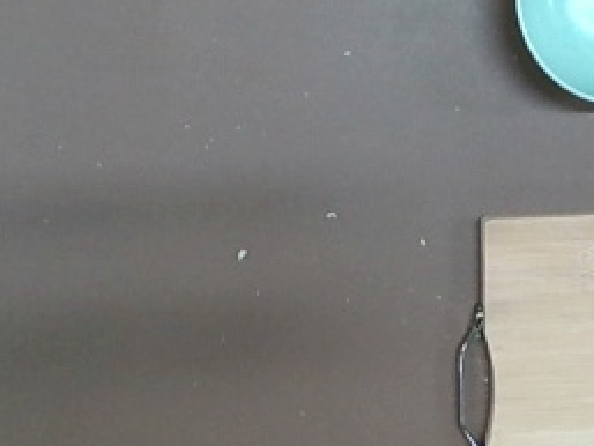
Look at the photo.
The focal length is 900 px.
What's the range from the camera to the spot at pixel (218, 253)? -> 61.1 centimetres.
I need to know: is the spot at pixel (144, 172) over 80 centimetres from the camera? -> No.
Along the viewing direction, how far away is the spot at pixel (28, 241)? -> 61.9 centimetres.
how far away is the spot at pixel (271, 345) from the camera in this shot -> 61.9 centimetres.
